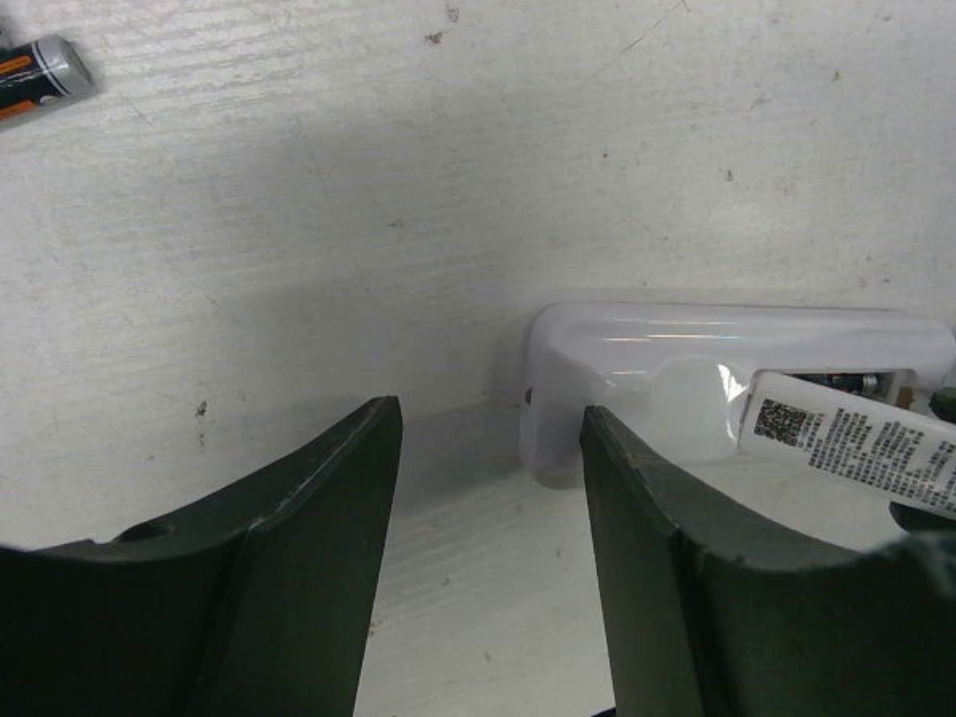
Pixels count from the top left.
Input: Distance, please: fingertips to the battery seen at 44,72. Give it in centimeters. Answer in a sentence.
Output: The battery seen at 44,72 sits 10.8cm from the gripper's fingertips.
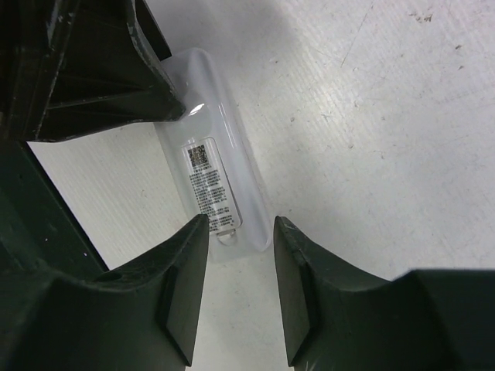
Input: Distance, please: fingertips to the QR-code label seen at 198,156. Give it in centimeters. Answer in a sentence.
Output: The QR-code label seen at 198,156 sits 5.4cm from the gripper's fingertips.
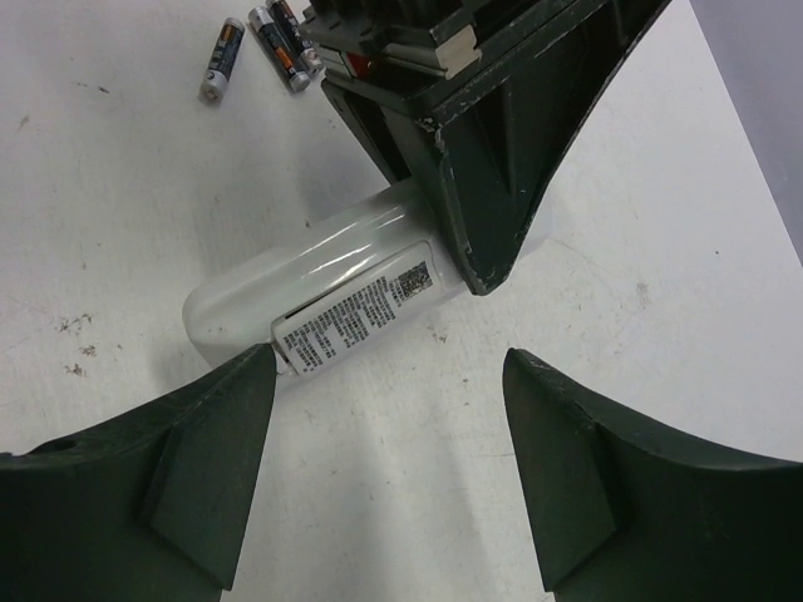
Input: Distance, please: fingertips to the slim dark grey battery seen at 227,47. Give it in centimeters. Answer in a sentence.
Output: The slim dark grey battery seen at 227,47 sits 17.0cm from the gripper's fingertips.
